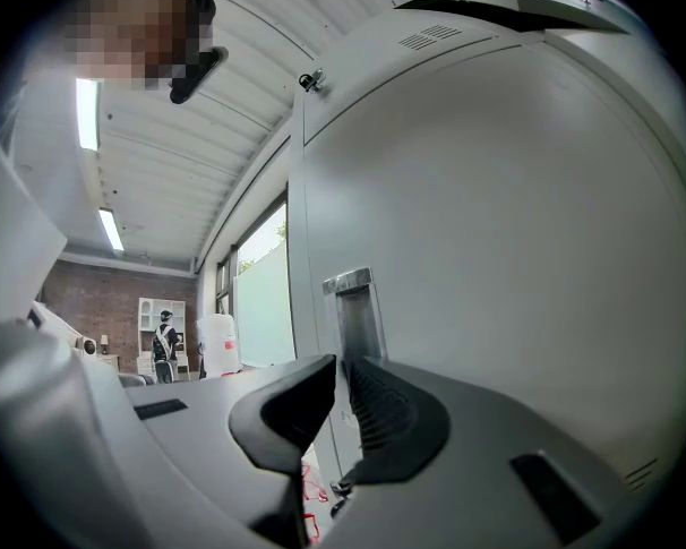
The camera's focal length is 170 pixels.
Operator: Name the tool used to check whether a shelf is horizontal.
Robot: A spirit level
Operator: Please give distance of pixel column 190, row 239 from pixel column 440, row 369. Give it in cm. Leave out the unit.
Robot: 390.7
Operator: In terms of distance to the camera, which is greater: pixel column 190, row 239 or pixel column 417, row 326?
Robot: pixel column 190, row 239
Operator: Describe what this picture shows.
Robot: A gripper with dark jaws is at the handle of a large pale grey panel, in a room with a window, a brick wall and white furniture in the background.
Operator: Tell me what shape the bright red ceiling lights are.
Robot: The ceiling lights are long strips, but they are white rather than red.
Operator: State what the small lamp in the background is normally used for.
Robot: It is normally used to light the area around it.
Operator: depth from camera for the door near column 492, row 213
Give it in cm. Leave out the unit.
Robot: 6.7
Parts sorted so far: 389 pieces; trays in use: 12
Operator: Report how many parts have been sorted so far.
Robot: 389 pieces have been sorted so far.
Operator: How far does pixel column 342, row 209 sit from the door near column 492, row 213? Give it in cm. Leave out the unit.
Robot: 10.2
